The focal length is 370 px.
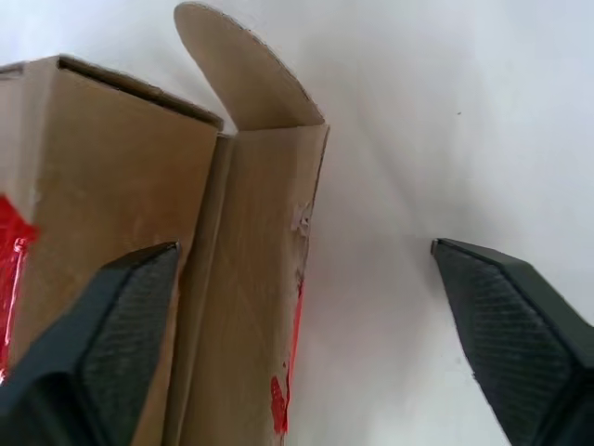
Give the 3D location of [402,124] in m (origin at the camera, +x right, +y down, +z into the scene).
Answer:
(0.034, -0.030, 0.113)

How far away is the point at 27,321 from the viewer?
3.57 inches

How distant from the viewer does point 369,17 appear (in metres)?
0.116

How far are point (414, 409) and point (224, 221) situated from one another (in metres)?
0.082

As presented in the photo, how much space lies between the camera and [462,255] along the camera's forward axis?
0.287 ft

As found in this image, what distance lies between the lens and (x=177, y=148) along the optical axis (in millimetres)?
107

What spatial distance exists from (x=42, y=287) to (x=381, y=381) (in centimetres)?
9.8

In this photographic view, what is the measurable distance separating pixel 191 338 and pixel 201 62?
0.293 feet

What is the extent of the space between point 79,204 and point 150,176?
0.072 ft

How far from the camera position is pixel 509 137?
104 mm

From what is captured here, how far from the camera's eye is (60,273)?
9.0 centimetres

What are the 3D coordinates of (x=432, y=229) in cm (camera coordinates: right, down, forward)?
(4.2, 0.2, 11.0)

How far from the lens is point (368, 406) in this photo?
0.115m

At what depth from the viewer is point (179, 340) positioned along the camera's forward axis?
0.412 ft

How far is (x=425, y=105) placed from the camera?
4.38 inches

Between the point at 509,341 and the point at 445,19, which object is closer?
the point at 509,341

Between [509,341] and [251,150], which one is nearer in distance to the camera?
[509,341]

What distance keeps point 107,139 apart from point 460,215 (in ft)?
0.327

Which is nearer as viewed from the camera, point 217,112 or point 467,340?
point 467,340

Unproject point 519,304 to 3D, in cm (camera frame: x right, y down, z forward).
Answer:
(4.2, 1.5, 6.7)
